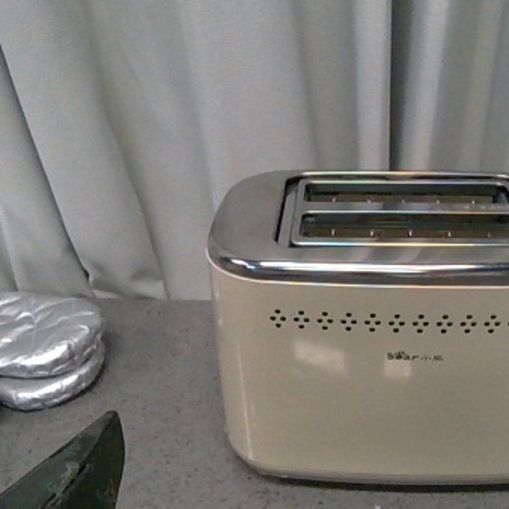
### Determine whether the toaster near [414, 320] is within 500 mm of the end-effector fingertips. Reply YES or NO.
YES

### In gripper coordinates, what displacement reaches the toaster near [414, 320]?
50 mm to the right / 111 mm down / 207 mm forward

